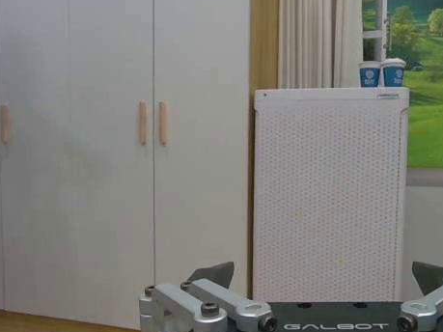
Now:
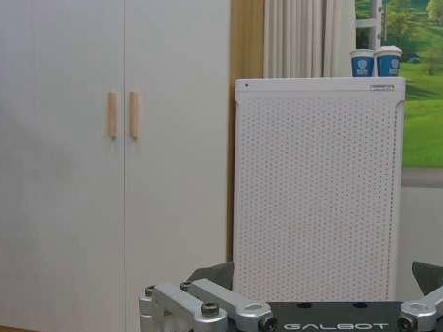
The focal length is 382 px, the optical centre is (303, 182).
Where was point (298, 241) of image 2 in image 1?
[313, 236]
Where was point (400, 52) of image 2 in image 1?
[403, 63]
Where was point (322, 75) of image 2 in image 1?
[332, 84]
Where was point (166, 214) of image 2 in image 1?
[192, 212]
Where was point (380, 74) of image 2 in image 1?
[386, 84]
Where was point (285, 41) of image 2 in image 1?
[297, 52]
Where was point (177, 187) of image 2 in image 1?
[202, 188]
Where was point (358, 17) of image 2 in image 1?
[365, 29]
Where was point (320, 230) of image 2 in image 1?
[333, 225]
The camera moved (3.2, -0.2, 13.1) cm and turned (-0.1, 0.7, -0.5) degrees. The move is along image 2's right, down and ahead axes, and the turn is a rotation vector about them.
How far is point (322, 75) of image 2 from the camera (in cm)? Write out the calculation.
Match in image 1: (332, 84)
Lens distortion: small
Without the rotation = (332, 84) rotated by (0.1, -0.7, 0.5) degrees = (328, 84)
Disparity in y = 84 - 75 = 9 px, too small to triangulate
Estimated depth ≈ 153.7 cm
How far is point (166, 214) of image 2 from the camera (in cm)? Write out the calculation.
Match in image 1: (192, 212)
Lens distortion: small
Without the rotation = (192, 212) rotated by (0.1, -0.7, 0.5) degrees = (187, 210)
Disparity in x = 187 - 166 = 21 px
Pixels from centre = 187 - 303 = -116 px
Depth = (focal length · move right - pixels from centre · move ahead) / disparity = (382 · 3.2 - (-116) · 13.1) / 21 = (1222.4 - (-1519.6)) / 21 = 2742 / 21 = 130.6 cm
